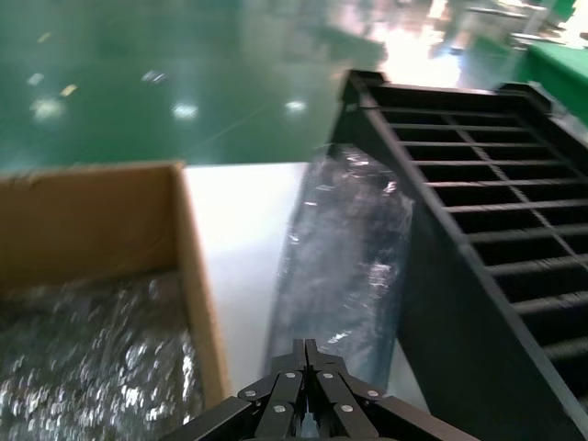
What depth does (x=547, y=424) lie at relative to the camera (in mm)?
235

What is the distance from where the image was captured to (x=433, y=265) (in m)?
0.333

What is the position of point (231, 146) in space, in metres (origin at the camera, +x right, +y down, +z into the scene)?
(-0.299, -0.357, 1.782)

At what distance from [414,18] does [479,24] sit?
3.404ft

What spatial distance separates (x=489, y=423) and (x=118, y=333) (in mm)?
317

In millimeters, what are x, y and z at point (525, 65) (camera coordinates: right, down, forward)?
(969, -636, 1480)

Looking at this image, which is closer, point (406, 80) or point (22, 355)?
point (22, 355)

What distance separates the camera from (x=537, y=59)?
1.424 metres

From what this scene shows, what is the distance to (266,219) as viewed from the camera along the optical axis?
0.485 m

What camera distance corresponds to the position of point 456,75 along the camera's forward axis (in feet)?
10.316

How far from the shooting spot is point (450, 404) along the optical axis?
1.052 feet

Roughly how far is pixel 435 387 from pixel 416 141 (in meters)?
0.303

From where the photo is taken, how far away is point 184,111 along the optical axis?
1922 mm

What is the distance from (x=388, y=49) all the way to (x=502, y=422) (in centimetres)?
351.4

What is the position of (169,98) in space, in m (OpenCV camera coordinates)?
(-0.674, -0.663, 1.981)

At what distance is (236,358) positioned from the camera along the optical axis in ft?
1.147

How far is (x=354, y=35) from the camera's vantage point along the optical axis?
10.888ft

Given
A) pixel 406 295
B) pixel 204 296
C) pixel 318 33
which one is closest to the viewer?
pixel 204 296

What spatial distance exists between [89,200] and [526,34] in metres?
6.018

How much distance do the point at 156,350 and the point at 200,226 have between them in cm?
17.7

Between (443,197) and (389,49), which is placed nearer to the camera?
(443,197)

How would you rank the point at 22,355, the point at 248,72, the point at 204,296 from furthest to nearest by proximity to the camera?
the point at 248,72 > the point at 22,355 > the point at 204,296

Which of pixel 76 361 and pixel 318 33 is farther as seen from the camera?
pixel 318 33
